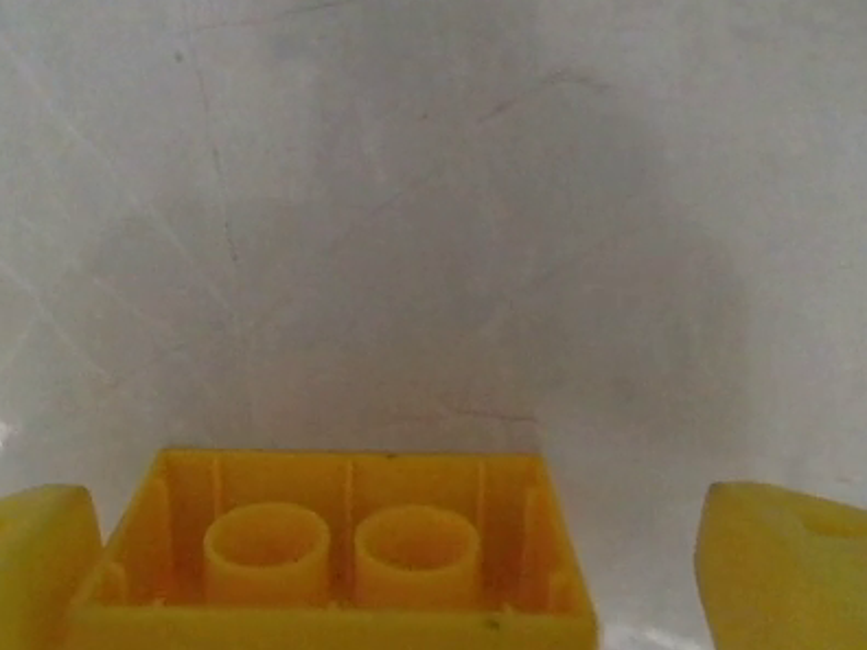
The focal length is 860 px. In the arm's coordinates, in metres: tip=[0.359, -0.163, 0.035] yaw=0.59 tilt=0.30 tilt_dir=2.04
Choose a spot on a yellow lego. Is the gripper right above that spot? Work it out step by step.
Yellow lego: pixel (268, 587)
Spot straight below the gripper: (397, 531)
Error right in the picture ≈ -0.014 m
Error up in the picture ≈ -0.001 m
Picture right, in the arm's axes = (cos(yaw), sin(yaw)) = (cos(0.59), sin(0.59)) = (0.831, 0.556)
Picture up, in the arm's axes = (-sin(yaw), cos(yaw)) = (-0.556, 0.831)
Move = error right · picture right + error up · picture up = -0.014 · (0.831, 0.556) + (-0.001) · (-0.556, 0.831) = (-0.011, -0.009) m
Target = tip + move = (0.359, -0.163) + (-0.011, -0.009) = (0.348, -0.172) m
Length of the move = √((-0.011)² + (-0.009)²) = 0.014 m
Lined up (within 0.02 m)? 0.014 < 0.02, so yes
